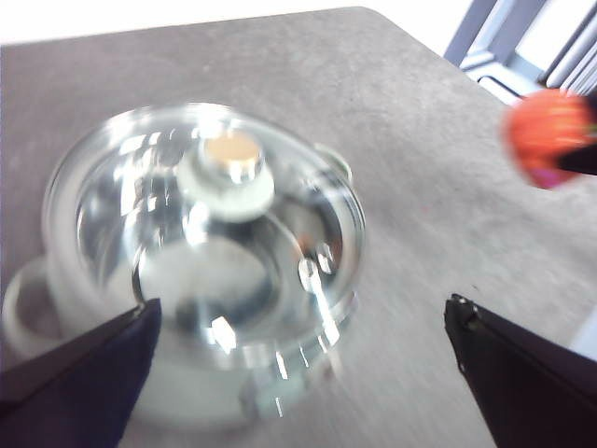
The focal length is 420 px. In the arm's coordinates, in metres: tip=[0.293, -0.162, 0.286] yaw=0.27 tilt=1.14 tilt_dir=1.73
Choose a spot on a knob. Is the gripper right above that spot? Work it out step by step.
Knob: pixel (231, 159)
Where the gripper would land: below the picture
Gap right in the picture ≈ -0.034 m
Gap up in the picture ≈ 0.162 m
Picture right, in the arm's axes = (cos(yaw), sin(yaw)) = (cos(0.27), sin(0.27)) = (0.964, 0.267)
Picture up, in the arm's axes = (-sin(yaw), cos(yaw)) = (-0.267, 0.964)
Move = gap right × picture right + gap up × picture up = -0.034 × (0.964, 0.267) + 0.162 × (-0.267, 0.964) = (-0.076, 0.147) m
Target = tip + move = (0.293, -0.162) + (-0.076, 0.147) = (0.217, -0.015) m
Length of the move = √((-0.076)² + 0.147²) = 0.165 m
Lined up (within 0.02 m)? 0.165 ≥ 0.02, so no
